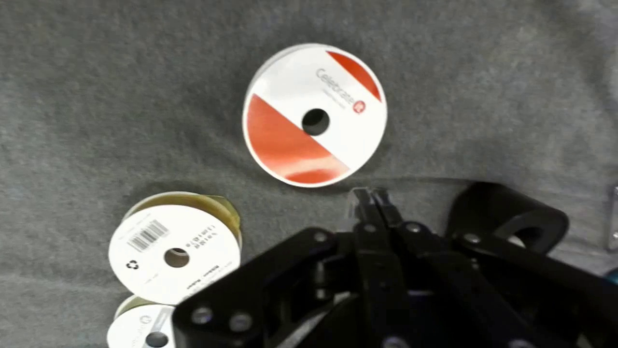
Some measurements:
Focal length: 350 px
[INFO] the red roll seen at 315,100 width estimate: 10.0 cm
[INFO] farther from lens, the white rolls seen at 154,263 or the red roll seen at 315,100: the white rolls
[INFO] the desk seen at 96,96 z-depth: 24.4 cm
